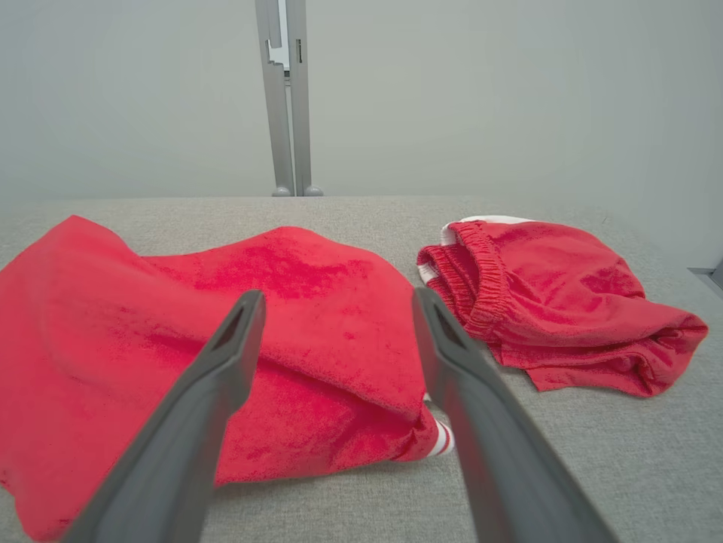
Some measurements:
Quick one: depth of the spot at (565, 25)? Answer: It's roughly 61.2 cm from the lens.
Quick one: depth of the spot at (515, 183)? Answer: It's roughly 78.8 cm from the lens.
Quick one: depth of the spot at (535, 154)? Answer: It's roughly 75.1 cm from the lens.
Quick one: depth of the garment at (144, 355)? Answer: It's roughly 21.5 cm from the lens.
